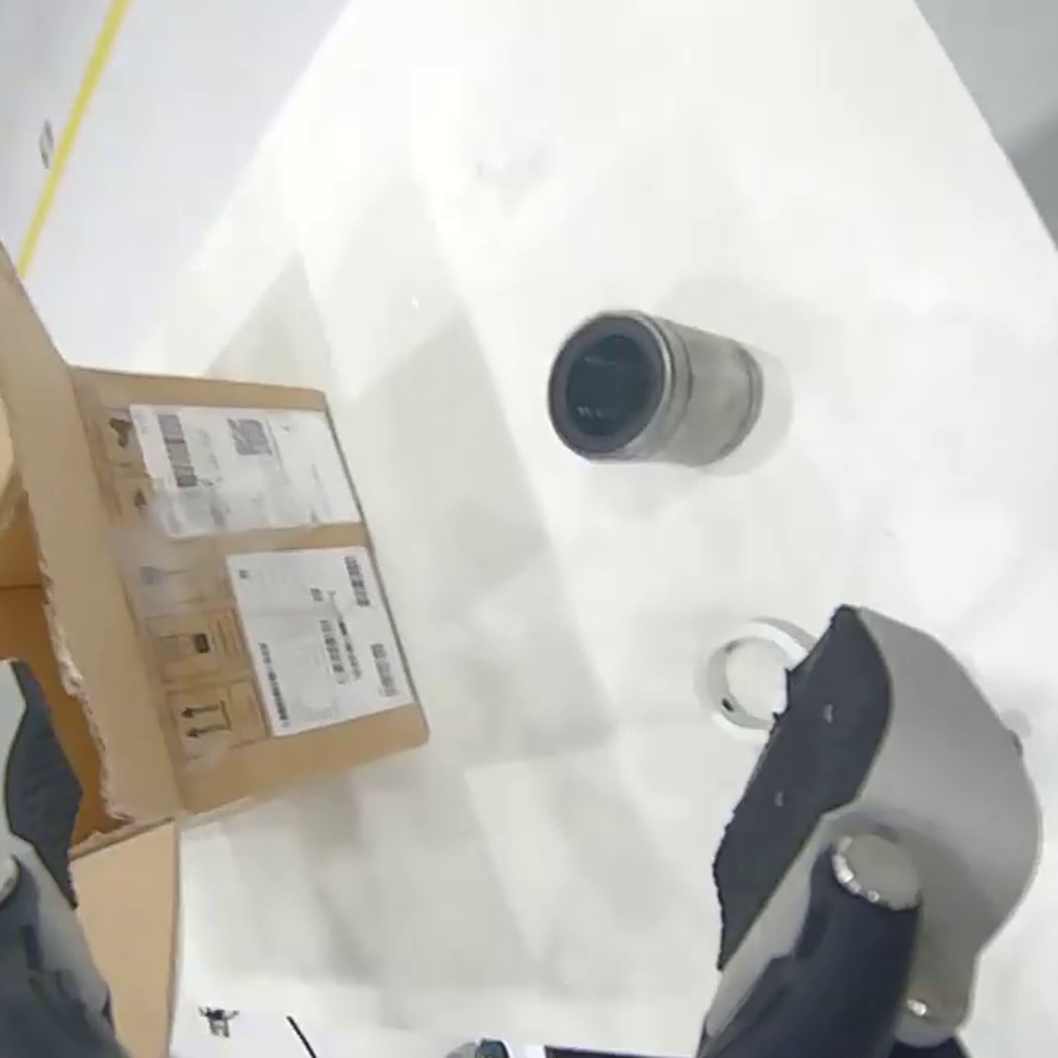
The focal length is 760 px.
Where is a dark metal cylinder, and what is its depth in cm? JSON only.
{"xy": [660, 387], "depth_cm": 24.6}
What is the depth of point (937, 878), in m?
0.076
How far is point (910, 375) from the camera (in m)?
0.254
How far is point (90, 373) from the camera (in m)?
0.383
